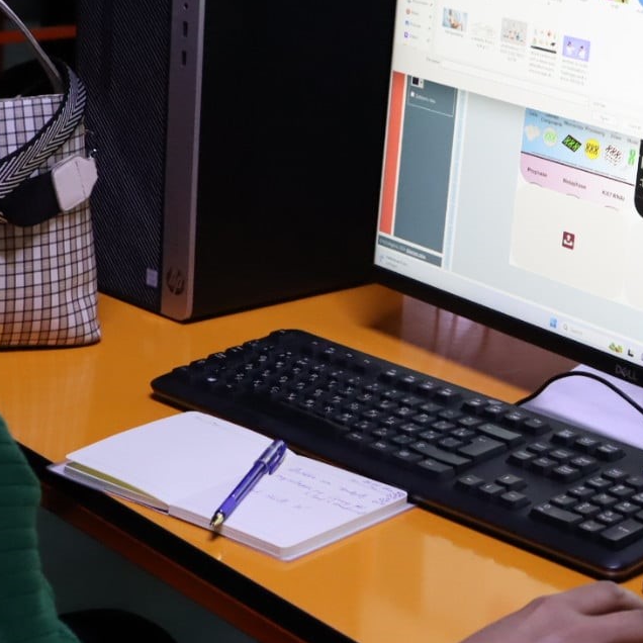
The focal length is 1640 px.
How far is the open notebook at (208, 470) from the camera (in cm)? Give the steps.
Edges: (52, 470), (408, 508)
True size ≈ 27.5 cm
Apparent size = √((408 - 52)² + (508 - 470)²) = 358 px
Distance = focal length × true size / apparent size = 1640 × 27.5 / 358 = 126.0 cm
